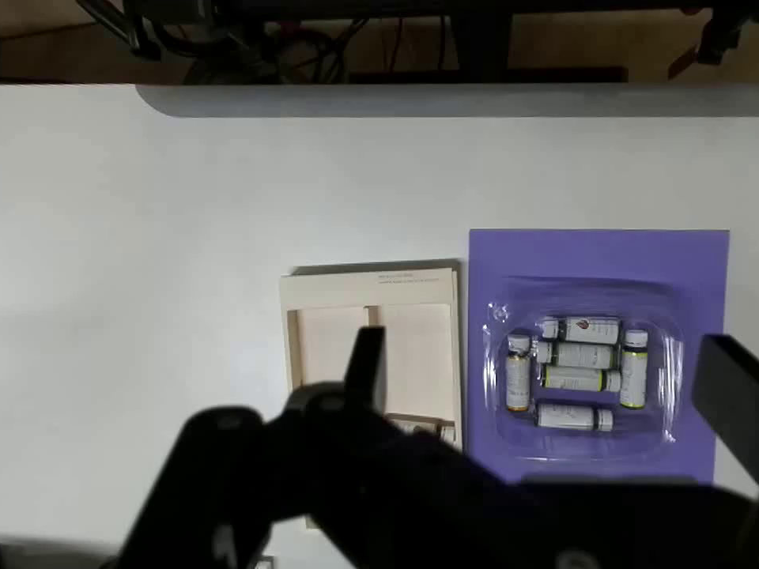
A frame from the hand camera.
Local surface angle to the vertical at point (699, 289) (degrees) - 88 deg
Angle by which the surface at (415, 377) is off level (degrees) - 1 deg
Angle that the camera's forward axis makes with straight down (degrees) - 13 deg
